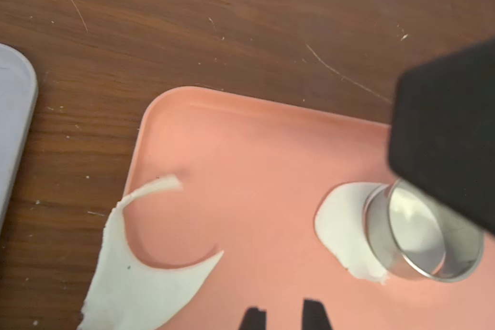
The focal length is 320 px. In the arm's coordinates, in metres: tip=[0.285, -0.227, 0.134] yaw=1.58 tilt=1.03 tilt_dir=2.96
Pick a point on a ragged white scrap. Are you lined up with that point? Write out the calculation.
Ragged white scrap: at (136, 291)
Going straight down, the gripper lands at: (209, 318)
Gap right in the picture ≈ -0.043 m
Gap up in the picture ≈ 0.011 m
Picture right, in the arm's axes = (cos(yaw), sin(yaw)) = (cos(1.58), sin(1.58)) = (-0.009, 1.000)
Picture up, in the arm's axes = (-sin(yaw), cos(yaw)) = (-1.000, -0.009)
Move = gap right × picture right + gap up × picture up = -0.043 × (-0.009, 1.000) + 0.011 × (-1.000, -0.009) = (-0.011, -0.043) m
Goal = tip + move = (0.285, -0.227) + (-0.011, -0.043) = (0.274, -0.270) m
Length of the move = √((-0.011)² + (-0.043)²) = 0.044 m
Lined up (within 0.02 m)? 0.044 ≥ 0.02, so no
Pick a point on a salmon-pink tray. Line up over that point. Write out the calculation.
Salmon-pink tray: at (304, 142)
Going straight down, the gripper lands at: (209, 318)
Gap right in the picture ≈ 0.067 m
Gap up in the picture ≈ 0.117 m
Picture right, in the arm's axes = (cos(yaw), sin(yaw)) = (cos(1.58), sin(1.58)) = (-0.009, 1.000)
Picture up, in the arm's axes = (-sin(yaw), cos(yaw)) = (-1.000, -0.009)
Move = gap right × picture right + gap up × picture up = 0.067 × (-0.009, 1.000) + 0.117 × (-1.000, -0.009) = (-0.118, 0.066) m
Goal = tip + move = (0.285, -0.227) + (-0.118, 0.066) = (0.167, -0.161) m
Length of the move = √((-0.118)² + 0.066²) = 0.135 m
Lined up already (within 0.02 m)? 0.135 ≥ 0.02, so no
